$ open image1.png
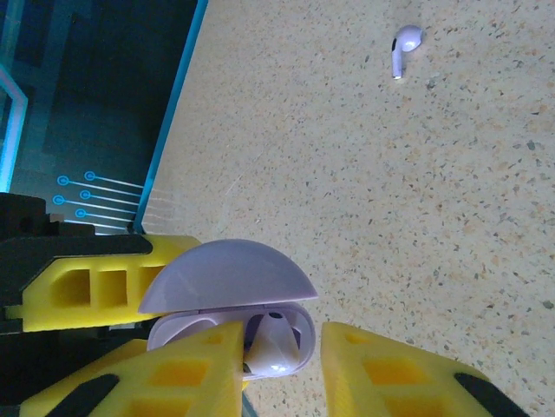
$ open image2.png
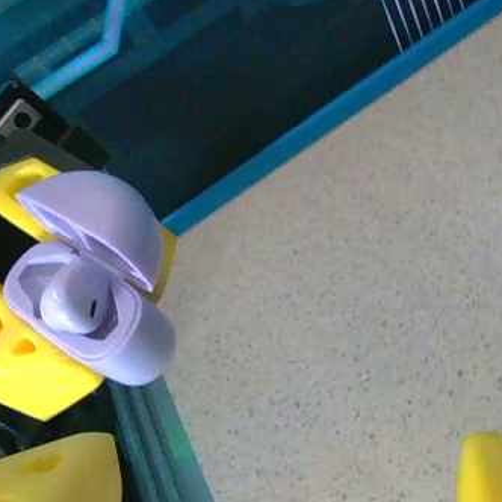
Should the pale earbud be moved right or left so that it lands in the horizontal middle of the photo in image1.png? left
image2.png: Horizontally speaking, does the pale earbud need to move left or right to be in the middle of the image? right
